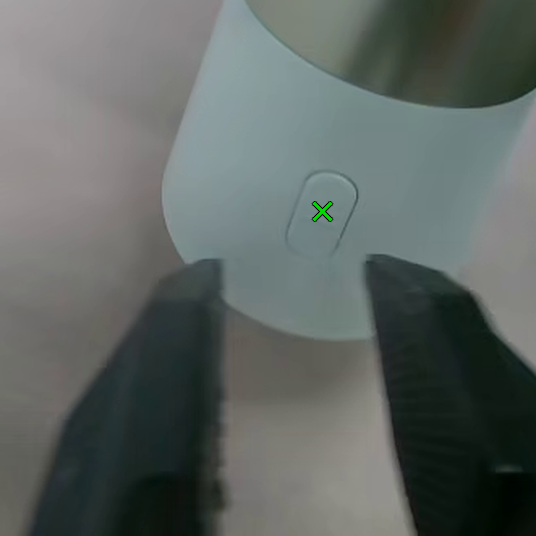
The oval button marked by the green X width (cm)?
1.1 cm
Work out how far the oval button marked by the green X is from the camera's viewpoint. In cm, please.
12.5 cm
